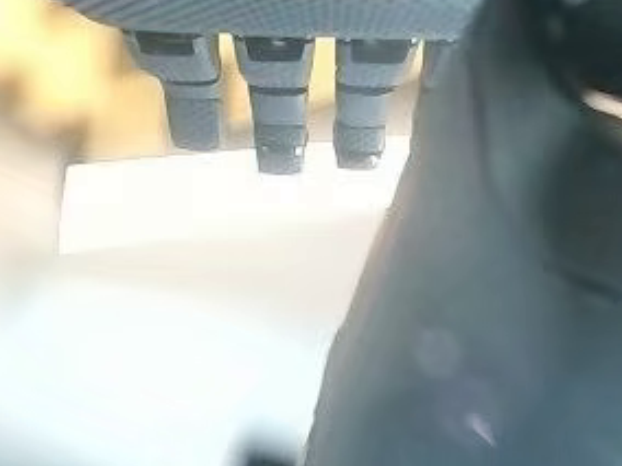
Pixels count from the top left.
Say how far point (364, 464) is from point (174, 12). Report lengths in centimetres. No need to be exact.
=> 6 centimeters
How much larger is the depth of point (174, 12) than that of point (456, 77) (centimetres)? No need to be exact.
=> 3 centimeters
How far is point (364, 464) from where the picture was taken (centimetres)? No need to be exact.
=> 7 centimeters
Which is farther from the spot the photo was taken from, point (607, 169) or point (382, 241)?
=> point (382, 241)
